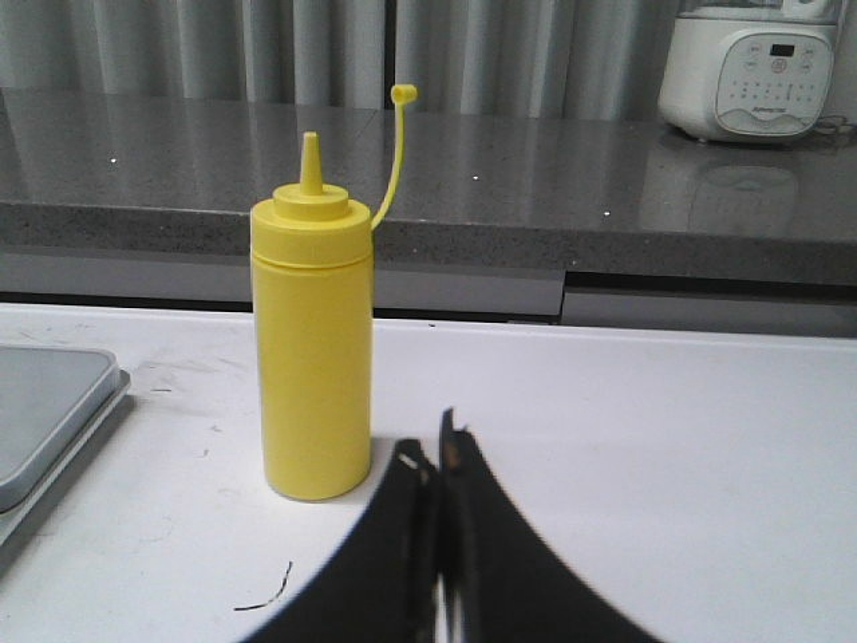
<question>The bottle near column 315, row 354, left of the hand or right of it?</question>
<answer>With respect to the fingers, the bottle near column 315, row 354 is located on the left.</answer>
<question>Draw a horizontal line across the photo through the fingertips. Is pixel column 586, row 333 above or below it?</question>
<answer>In the photo, pixel column 586, row 333 is above the fingertips.</answer>
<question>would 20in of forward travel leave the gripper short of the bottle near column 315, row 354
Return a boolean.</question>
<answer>False</answer>
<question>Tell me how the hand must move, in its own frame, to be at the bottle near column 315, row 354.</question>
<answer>Measured from the fingertips in the gripper's own frame, the bottle near column 315, row 354 lies 2.4in to the left, 2.8in down and 8.2in forward.</answer>
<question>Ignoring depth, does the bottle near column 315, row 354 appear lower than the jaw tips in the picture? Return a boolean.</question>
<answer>False.</answer>
